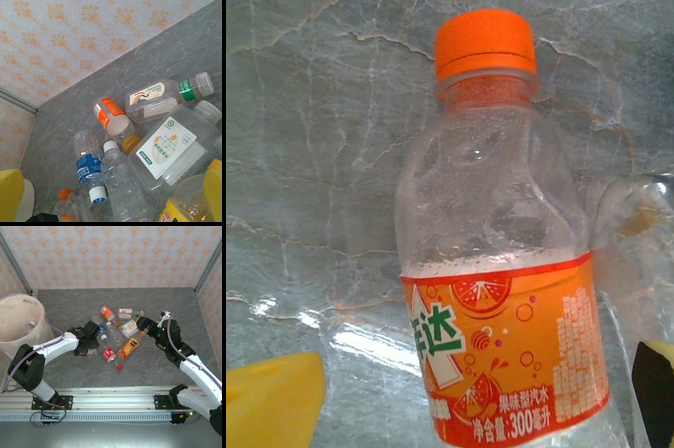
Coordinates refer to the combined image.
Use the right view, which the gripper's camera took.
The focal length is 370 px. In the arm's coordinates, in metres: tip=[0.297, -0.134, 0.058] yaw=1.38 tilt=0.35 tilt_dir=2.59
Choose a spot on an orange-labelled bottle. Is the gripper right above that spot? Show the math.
Orange-labelled bottle: pixel (495, 280)
Spot straight below the gripper: (477, 360)
Gap right in the picture: about 0.004 m
Gap up in the picture: about 0.022 m
Picture right, in the arm's axes = (cos(yaw), sin(yaw)) = (cos(1.38), sin(1.38)) = (0.190, 0.982)
Picture up, in the arm's axes = (-sin(yaw), cos(yaw)) = (-0.982, 0.190)
Move = gap right * picture right + gap up * picture up = 0.004 * (0.190, 0.982) + 0.022 * (-0.982, 0.190) = (-0.021, 0.008) m
Target = tip + move = (0.297, -0.134) + (-0.021, 0.008) = (0.276, -0.126) m
Length of the move = sqrt((-0.021)^2 + 0.008^2) = 0.022 m
Lined up (within 0.02 m)? 0.022 >= 0.02, so no
